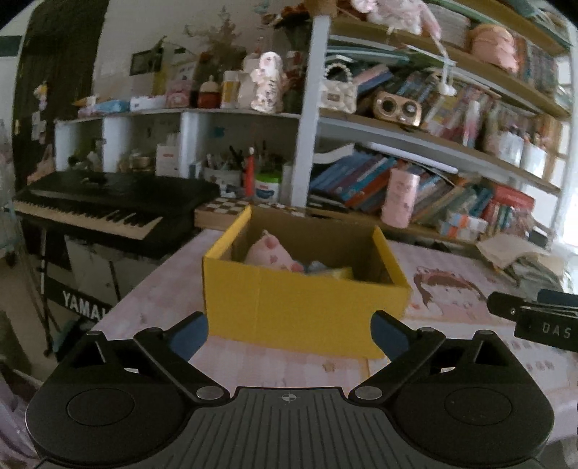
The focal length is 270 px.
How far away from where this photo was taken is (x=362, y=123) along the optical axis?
2.181ft

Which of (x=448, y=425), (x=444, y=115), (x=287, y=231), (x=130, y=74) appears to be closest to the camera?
(x=448, y=425)

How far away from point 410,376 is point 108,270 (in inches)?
51.21

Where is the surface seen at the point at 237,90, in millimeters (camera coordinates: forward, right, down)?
(668, -152, -455)

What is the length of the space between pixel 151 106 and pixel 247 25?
451 mm

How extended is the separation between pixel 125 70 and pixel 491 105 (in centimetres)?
151.2

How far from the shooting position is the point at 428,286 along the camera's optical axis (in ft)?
1.729

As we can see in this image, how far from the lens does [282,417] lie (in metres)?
0.052

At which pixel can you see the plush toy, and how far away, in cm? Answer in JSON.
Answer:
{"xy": [273, 254], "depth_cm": 39.7}

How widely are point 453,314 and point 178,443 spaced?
526 mm

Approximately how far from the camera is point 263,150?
929 millimetres

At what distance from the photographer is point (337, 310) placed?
0.294 meters

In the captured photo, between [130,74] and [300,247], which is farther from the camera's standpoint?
[130,74]

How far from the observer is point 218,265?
28.6cm

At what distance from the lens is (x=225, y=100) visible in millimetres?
708

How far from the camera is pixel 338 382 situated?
0.289 meters

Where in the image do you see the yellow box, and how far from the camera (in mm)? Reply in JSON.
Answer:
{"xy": [299, 307], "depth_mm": 296}

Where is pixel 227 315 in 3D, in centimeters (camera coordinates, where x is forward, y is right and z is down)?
(31.4, -7.6, 8.1)

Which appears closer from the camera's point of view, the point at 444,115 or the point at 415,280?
the point at 415,280
